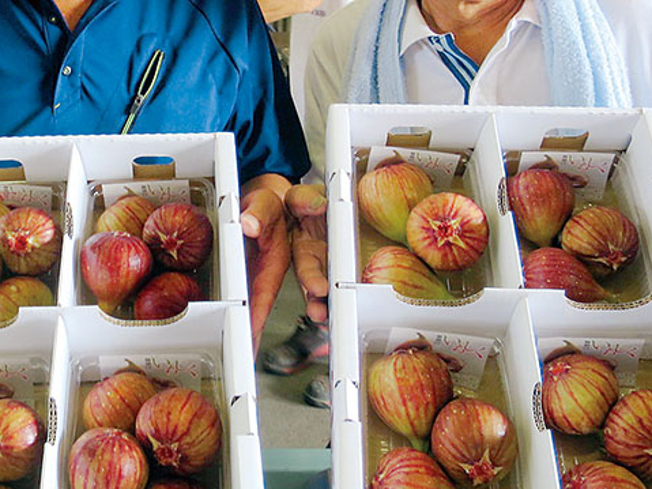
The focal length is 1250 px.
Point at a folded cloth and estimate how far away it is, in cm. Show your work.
Pixel: (561, 36)
Edges: (354, 38), (613, 36)
Apparent size = sqrt((613 - 354)^2 + (38 - 36)^2) = 259 px
Actual size: about 23.7 cm
Depth = focal length * actual size / apparent size = 1250 * 23.7 / 259 = 114.4 cm
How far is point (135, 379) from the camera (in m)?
0.884
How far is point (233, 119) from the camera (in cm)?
122.0
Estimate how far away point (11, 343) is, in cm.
88.9
